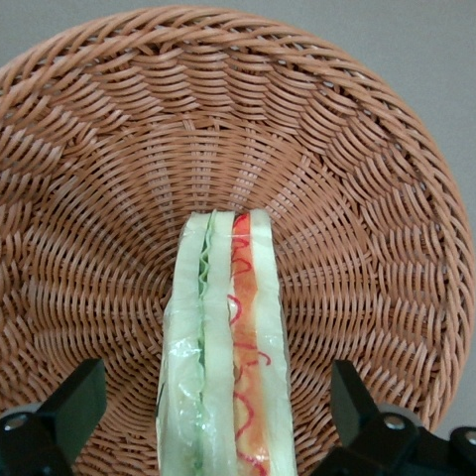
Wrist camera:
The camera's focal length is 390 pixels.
Q: What's the approach-axis offset to the sandwich @ (226, 327) from the fingertips, in inches?
A: about 0.3 inches
Q: What would it take, sideways and vertically, for the arm to point at the sandwich @ (226, 327), in inches?
A: 0.1 inches to the right, 0.6 inches up
